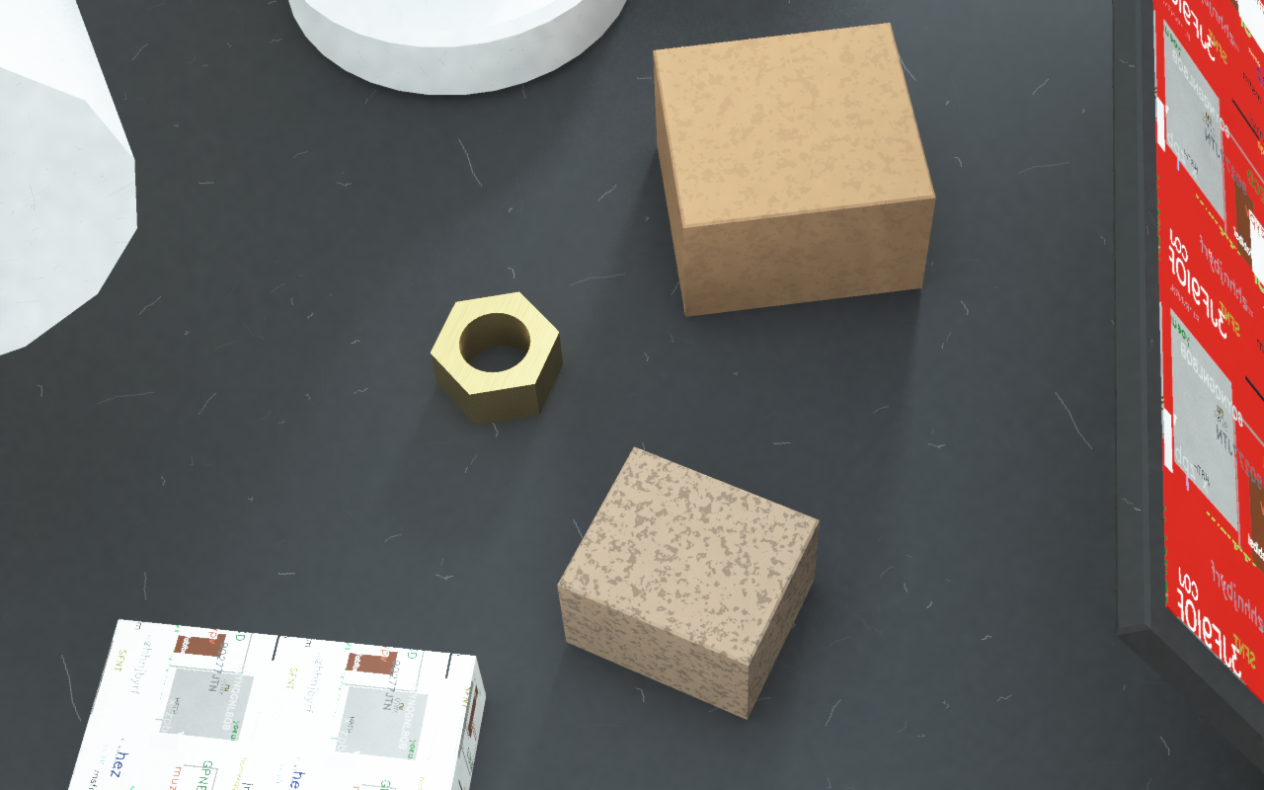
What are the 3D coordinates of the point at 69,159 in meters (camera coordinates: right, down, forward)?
(-0.130, -0.054, 0.445)

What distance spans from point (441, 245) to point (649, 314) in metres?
0.083

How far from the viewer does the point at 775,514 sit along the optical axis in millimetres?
592

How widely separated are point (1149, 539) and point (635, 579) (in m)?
0.197

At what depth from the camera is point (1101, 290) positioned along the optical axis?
2.242 feet

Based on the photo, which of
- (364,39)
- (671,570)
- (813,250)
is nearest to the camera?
(671,570)

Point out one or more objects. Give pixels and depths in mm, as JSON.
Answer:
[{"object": "nut", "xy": [487, 332], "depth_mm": 672}]

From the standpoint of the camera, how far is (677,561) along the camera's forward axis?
585 mm

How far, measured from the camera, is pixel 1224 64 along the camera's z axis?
0.552m

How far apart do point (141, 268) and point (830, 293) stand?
25.1 centimetres

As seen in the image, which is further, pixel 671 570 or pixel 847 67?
pixel 847 67

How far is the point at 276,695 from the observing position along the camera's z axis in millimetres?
578

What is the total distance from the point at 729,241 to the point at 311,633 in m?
0.189

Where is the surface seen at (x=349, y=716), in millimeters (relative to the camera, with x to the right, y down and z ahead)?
(-84, 96, 574)

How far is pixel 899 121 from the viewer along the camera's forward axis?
659mm

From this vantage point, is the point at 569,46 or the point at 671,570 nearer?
the point at 671,570

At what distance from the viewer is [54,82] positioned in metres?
0.427

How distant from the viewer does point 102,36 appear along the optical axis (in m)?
0.767
